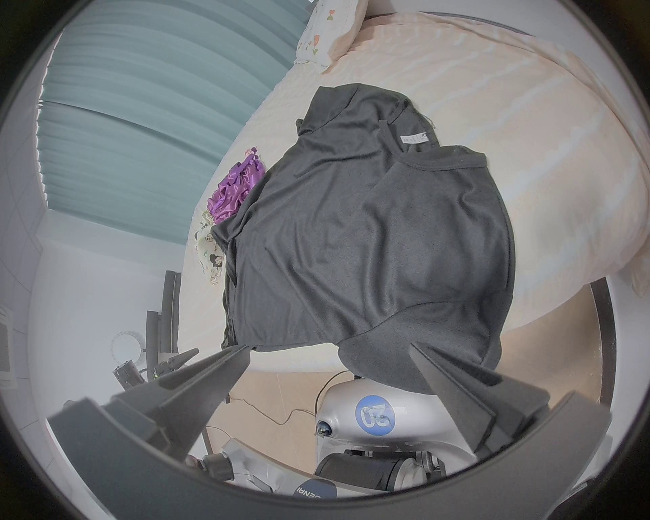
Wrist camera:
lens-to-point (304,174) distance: 31.9 cm
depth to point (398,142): 19.8 cm
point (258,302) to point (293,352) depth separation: 7.9 cm
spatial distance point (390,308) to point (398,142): 21.1 cm
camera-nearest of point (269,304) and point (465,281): point (465,281)
